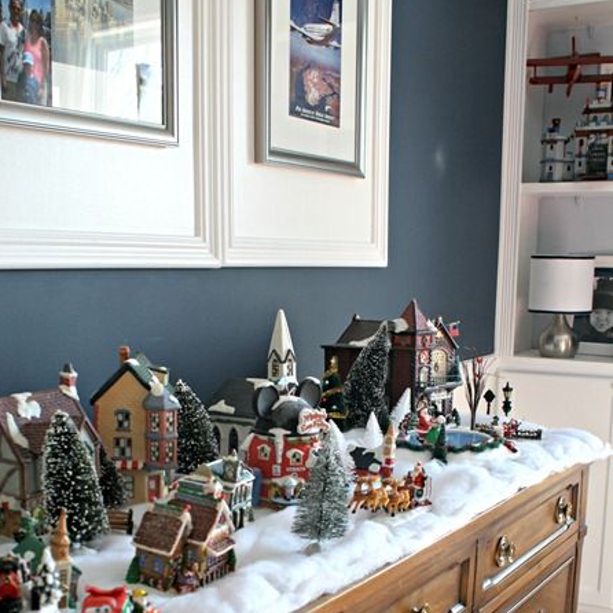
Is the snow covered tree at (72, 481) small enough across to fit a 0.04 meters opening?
Nope

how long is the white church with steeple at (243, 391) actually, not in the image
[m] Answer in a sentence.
From one end to the other, the white church with steeple at (243, 391) is roughly 0.21 meters.

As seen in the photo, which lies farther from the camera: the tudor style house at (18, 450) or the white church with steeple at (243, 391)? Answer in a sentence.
Comparing the white church with steeple at (243, 391) and the tudor style house at (18, 450), the more distant object is the white church with steeple.

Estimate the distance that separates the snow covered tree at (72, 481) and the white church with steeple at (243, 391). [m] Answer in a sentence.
The snow covered tree at (72, 481) and the white church with steeple at (243, 391) are 0.51 meters apart.

